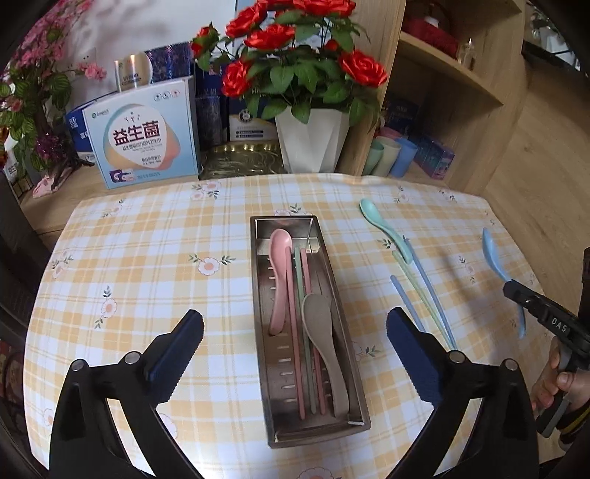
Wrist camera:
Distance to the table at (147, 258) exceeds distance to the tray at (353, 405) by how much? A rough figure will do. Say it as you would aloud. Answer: Eleven centimetres.
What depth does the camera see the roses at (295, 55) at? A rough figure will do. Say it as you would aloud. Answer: Twenty-four centimetres.
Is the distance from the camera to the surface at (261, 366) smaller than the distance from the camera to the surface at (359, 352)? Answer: Yes.
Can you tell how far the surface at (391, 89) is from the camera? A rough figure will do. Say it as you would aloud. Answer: Sixty-one centimetres.
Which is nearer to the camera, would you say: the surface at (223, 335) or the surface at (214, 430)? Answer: The surface at (214, 430).
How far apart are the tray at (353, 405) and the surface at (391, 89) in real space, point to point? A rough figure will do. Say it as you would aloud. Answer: Eighty-eight centimetres.
